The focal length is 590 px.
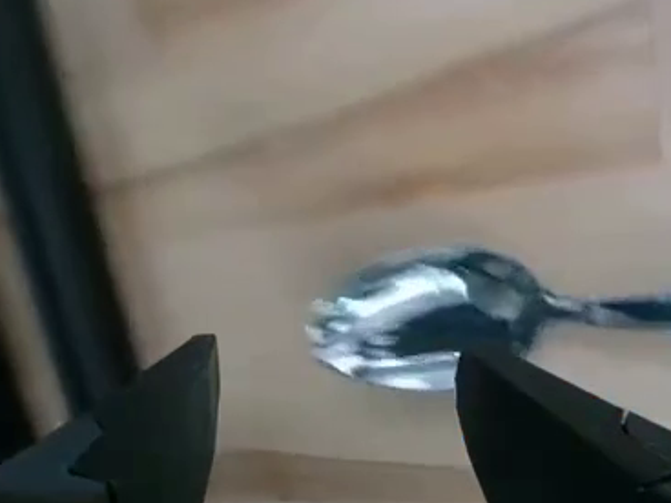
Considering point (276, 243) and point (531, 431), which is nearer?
point (531, 431)

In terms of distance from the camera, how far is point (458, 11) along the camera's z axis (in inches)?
5.69

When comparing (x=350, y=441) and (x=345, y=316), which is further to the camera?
(x=350, y=441)

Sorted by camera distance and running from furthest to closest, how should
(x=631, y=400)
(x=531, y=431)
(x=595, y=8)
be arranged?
(x=631, y=400) → (x=595, y=8) → (x=531, y=431)

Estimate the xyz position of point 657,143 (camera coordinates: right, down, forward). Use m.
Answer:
(0.073, -0.025, 0.142)

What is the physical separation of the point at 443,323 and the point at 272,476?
0.087 m

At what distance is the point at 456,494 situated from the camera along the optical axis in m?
0.179

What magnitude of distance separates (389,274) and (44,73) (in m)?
0.120

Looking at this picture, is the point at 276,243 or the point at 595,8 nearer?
the point at 595,8

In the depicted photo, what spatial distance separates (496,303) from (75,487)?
4.63 inches

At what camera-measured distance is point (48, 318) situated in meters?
0.187

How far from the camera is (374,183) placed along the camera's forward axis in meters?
0.161

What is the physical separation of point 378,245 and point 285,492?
0.093 meters

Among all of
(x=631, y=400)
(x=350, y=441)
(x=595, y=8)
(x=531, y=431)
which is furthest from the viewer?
(x=350, y=441)

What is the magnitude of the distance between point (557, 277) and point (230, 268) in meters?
0.092

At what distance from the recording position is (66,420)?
0.205 meters

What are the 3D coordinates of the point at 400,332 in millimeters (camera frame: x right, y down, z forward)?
(16, 21, 154)

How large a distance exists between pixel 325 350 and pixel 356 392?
2.6 centimetres

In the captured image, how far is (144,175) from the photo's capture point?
178mm

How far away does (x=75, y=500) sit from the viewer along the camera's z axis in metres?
0.049

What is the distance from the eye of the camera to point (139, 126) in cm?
17.4

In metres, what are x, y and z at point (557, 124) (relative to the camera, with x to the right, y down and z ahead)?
(0.052, -0.030, 0.146)

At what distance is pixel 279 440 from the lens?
0.191 m
